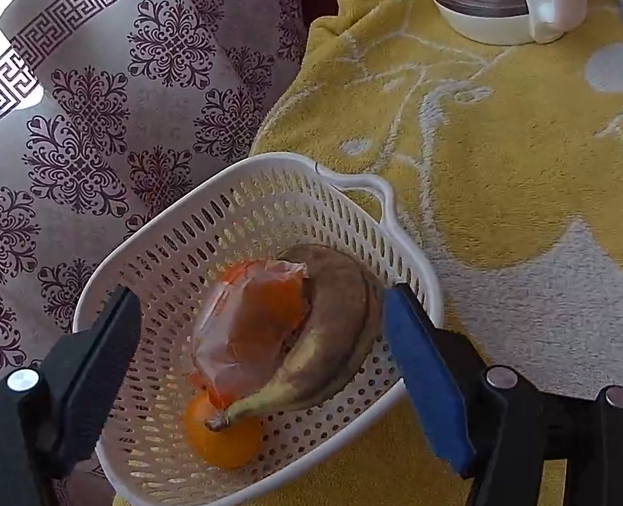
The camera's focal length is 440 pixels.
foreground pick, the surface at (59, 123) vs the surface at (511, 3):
surface at (511, 3)
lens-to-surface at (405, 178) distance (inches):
10.7
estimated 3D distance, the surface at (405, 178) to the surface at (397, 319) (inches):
7.0
